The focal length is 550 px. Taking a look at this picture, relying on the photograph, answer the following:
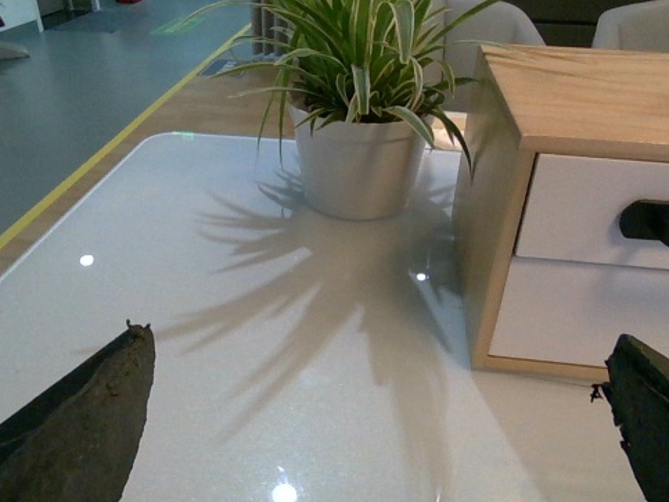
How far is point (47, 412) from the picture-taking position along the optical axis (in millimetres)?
74

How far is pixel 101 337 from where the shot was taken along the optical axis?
0.51 metres

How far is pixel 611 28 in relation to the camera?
1239 mm

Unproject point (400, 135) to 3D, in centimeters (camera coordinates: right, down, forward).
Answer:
(7.3, -12.8, 60.7)

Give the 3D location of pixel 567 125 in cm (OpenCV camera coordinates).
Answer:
(15.7, -8.5, 37.1)

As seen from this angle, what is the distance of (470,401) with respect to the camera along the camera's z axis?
0.45 m

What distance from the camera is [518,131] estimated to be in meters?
0.36

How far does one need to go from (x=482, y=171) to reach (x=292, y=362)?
0.24 m

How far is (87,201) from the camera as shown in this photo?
28.00 inches

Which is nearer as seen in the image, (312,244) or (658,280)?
(658,280)

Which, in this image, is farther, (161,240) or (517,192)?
(161,240)

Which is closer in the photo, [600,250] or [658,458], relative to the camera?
[658,458]

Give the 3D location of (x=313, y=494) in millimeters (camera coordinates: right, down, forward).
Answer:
(-14, 166, 381)

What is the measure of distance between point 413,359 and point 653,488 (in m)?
0.41

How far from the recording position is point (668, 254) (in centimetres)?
38.3

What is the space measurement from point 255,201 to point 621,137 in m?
0.47

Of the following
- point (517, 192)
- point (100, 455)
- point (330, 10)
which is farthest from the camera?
point (330, 10)

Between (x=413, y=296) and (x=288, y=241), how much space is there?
165mm

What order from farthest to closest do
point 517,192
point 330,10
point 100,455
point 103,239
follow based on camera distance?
point 103,239, point 330,10, point 517,192, point 100,455

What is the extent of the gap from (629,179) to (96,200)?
2.025ft

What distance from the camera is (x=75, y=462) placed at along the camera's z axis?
0.07 m

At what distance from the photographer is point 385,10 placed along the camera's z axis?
21.31 inches

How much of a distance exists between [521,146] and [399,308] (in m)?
0.23
